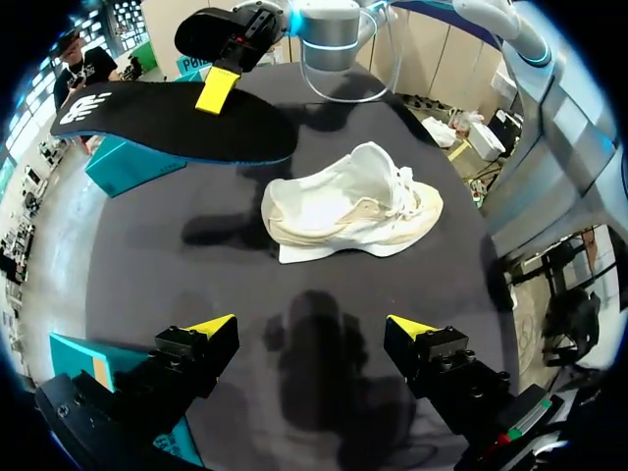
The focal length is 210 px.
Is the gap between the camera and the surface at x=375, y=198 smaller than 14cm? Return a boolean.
False
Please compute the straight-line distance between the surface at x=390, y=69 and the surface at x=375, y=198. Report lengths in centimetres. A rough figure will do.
229cm.
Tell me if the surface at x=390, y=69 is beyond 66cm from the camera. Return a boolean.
True
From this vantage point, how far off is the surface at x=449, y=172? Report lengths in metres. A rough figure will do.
0.40m.
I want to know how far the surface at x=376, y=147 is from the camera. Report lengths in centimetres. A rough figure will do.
19cm.
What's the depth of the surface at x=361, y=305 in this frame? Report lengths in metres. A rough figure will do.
0.28m.
